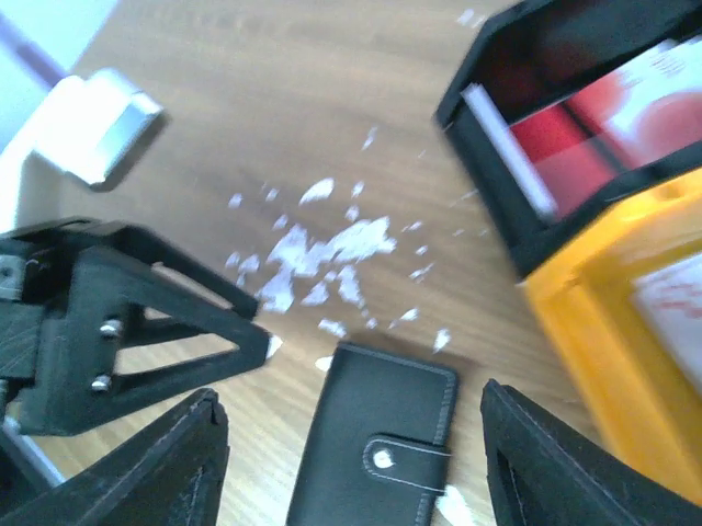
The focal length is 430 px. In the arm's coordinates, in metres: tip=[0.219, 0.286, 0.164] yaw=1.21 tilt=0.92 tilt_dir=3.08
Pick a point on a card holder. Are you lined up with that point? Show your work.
Card holder: at (374, 465)
Where the gripper would land if it went straight down: (458, 431)
Error right in the image ≈ -0.040 m
Error up in the image ≈ -0.015 m
Image right, in the arm's axes = (cos(yaw), sin(yaw)) = (cos(1.21), sin(1.21)) = (0.353, 0.936)
Image up, in the arm's axes = (-sin(yaw), cos(yaw)) = (-0.936, 0.353)
Move = error right × image right + error up × image up = -0.040 × (0.353, 0.936) + (-0.015) × (-0.936, 0.353) = (0.000, -0.043) m
Goal = tip + move = (0.219, 0.286) + (0.000, -0.043) = (0.219, 0.243) m
Length of the move = √(0.000² + (-0.043)²) = 0.043 m
Lined up (within 0.02 m)? 0.043 ≥ 0.02, so no
